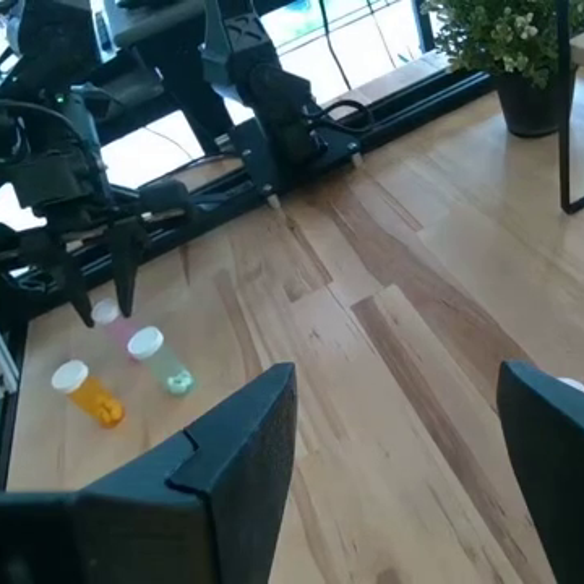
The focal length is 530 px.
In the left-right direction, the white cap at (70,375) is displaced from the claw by 232 mm to the left.
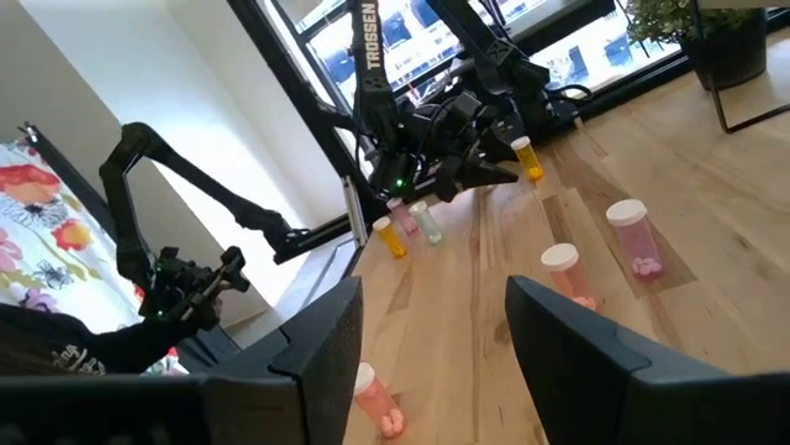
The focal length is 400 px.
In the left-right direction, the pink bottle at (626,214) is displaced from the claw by 158 mm to the right.
